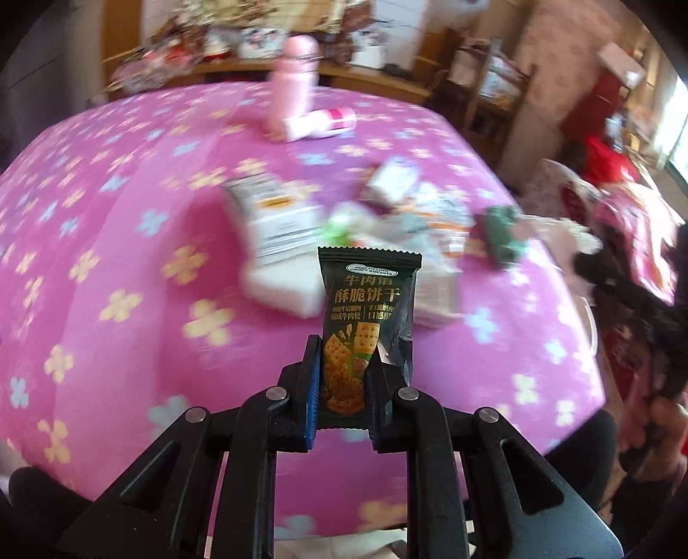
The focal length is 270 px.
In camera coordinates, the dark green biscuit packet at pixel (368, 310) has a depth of eleven centimetres.
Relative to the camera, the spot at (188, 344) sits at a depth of seventeen centimetres.
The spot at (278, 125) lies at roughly thirty-six centimetres from the camera.
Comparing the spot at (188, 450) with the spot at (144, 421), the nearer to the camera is the spot at (188, 450).
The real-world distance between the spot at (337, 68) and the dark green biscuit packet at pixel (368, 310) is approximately one hundred fifty-one centimetres.
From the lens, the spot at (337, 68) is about one hundred eight centimetres away.
